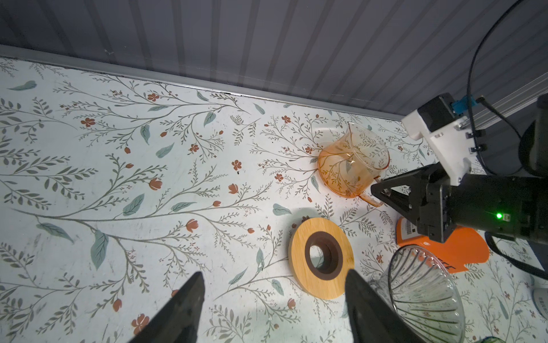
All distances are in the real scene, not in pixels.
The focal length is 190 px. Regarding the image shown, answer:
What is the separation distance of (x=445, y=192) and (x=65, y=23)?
1.824ft

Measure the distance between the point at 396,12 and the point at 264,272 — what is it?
0.446m

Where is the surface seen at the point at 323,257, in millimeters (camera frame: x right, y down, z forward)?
(75, 123, 293)

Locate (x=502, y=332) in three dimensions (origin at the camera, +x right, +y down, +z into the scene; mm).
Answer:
(410, 270, 345)

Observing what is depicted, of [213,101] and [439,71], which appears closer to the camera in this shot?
[213,101]

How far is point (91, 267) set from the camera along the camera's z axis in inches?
8.31

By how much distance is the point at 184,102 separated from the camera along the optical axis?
334mm

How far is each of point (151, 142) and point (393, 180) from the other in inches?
13.91

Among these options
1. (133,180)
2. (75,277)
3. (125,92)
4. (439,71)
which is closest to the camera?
(75,277)

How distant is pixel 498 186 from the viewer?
7.50 inches

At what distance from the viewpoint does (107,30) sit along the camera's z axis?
0.993 ft

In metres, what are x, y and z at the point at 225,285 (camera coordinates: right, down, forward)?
(-0.062, 0.135, 0.243)

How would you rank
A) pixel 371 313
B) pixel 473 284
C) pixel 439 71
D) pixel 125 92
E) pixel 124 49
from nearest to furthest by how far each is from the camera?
pixel 371 313 < pixel 125 92 < pixel 124 49 < pixel 473 284 < pixel 439 71

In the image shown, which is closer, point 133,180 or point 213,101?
point 133,180

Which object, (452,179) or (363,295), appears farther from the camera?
(452,179)

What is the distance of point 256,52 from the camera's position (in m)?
0.362

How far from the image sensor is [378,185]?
0.293 meters

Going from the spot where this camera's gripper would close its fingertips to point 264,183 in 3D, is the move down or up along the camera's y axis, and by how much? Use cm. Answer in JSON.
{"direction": "up", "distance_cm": 3.2}

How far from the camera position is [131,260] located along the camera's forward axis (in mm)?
224

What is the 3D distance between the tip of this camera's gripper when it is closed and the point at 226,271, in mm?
182

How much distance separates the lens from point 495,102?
22.61 inches

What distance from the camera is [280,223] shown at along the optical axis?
300 millimetres

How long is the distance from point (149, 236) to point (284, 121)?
285 millimetres

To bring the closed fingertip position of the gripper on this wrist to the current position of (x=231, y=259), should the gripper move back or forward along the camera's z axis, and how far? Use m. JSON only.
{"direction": "forward", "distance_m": 0.164}

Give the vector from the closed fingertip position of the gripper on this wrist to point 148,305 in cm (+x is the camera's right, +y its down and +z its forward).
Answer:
(-13.8, 8.8, 11.9)

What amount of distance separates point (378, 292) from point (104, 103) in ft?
1.590

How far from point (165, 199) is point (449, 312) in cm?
39.5
